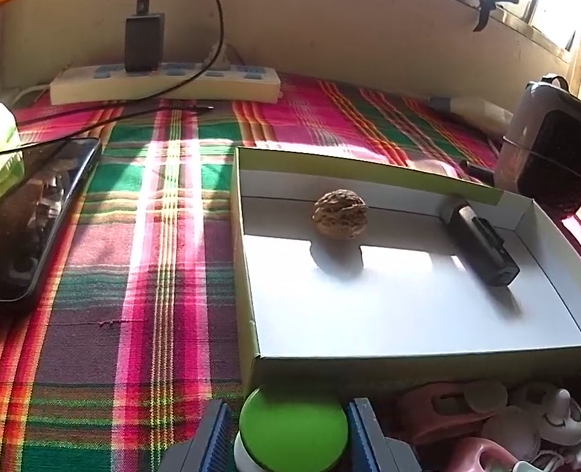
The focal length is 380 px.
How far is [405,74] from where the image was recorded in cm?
55.3

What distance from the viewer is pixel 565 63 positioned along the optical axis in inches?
21.92

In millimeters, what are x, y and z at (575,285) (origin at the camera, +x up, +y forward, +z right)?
(-25, 221, 210)

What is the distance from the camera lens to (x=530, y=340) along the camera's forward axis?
0.629 feet

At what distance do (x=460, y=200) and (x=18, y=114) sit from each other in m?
0.438

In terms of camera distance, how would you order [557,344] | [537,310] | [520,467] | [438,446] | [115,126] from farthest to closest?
[115,126] > [537,310] > [557,344] > [438,446] > [520,467]

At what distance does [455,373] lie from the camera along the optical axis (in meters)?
0.133

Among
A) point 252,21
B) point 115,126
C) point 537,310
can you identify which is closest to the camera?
point 537,310

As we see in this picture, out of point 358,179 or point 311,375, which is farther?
point 358,179

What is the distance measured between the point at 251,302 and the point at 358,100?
43.9 cm

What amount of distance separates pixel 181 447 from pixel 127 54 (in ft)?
1.331

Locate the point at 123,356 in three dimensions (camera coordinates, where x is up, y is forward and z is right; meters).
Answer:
(-0.047, 0.140, -0.069)

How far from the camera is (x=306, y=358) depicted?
4.44 inches

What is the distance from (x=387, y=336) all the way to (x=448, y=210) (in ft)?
0.415

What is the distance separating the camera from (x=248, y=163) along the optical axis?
0.746ft

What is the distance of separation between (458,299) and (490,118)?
1.337ft

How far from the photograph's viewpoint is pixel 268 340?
15.7 centimetres

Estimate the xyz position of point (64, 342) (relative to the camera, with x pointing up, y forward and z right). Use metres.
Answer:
(-0.042, 0.139, -0.098)

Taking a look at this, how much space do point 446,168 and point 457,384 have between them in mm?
271

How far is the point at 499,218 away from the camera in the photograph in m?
0.280

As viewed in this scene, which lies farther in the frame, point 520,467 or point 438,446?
point 438,446

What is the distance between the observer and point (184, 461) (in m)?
0.078
